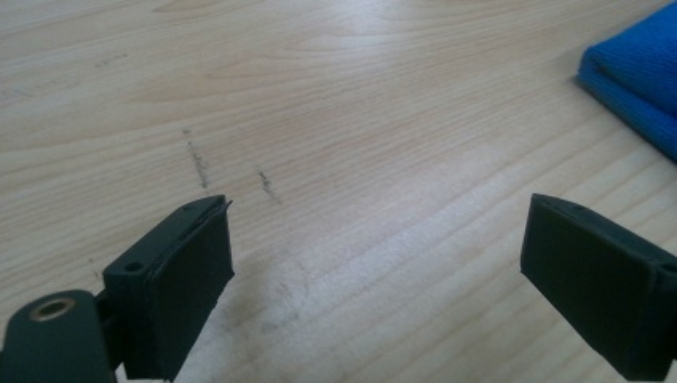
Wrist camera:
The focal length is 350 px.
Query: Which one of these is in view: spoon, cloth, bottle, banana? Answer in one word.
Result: Cloth
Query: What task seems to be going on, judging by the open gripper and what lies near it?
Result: Possibly picking up or folding a cloth
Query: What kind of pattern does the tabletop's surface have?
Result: Wood grain
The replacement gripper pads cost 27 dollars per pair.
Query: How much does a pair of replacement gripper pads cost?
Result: A pair of replacement gripper pads costs 27 dollars.
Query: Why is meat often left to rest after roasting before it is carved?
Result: Resting helps the meat hold on to its juices when it is cut.
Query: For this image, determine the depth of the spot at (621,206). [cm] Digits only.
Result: 13.7
